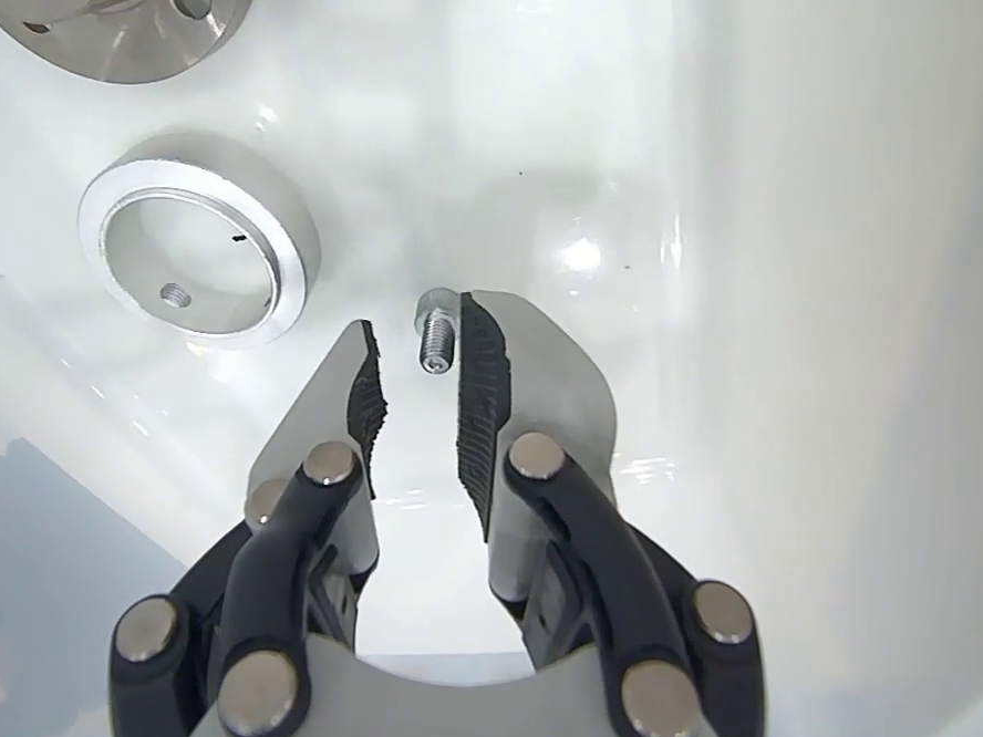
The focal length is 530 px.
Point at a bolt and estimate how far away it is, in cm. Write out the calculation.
Pixel: (436, 335)
Edges: (434, 374), (439, 288)
Size in pixels = √((439 − 434)² + (374 − 288)²) = 86 px
Real size ≈ 2.2 cm
Distance from the camera = focal length × real size / size in pixels = 530 × 2.2 / 86 = 13.6 cm
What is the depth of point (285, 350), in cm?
14.9
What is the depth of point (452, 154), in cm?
10.8
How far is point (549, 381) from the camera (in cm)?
10.1
